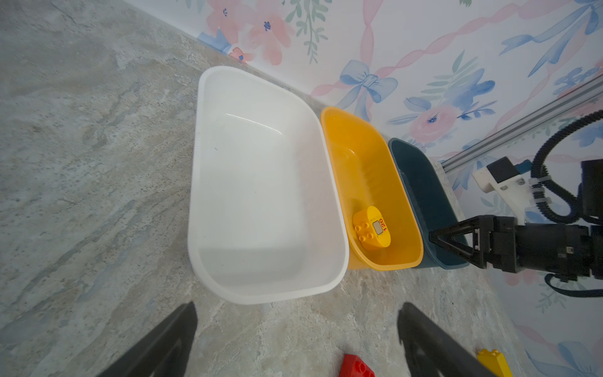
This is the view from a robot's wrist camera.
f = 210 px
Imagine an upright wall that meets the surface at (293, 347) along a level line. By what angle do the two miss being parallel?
about 90°
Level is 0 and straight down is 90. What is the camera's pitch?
about 46°
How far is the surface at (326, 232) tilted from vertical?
about 4°
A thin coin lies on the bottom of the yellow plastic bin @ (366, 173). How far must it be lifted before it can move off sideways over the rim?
about 0.06 metres
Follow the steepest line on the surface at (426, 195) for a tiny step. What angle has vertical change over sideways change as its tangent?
about 87°
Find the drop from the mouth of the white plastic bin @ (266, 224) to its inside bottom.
about 0.06 metres
